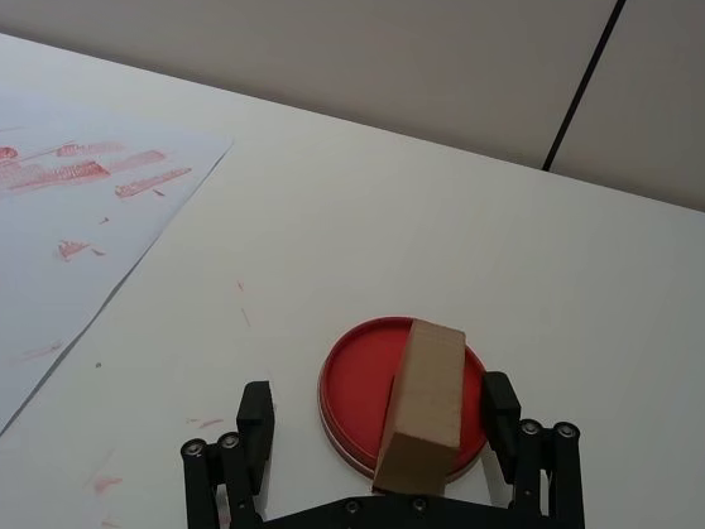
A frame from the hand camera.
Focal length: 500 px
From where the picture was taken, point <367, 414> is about 178 mm away.
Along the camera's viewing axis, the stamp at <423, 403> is 144 mm out.
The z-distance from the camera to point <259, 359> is 201 mm.
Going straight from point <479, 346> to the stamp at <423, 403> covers 83 mm.
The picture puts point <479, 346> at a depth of 219 mm.
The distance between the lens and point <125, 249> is 235 mm.
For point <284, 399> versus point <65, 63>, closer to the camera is point <284, 399>.
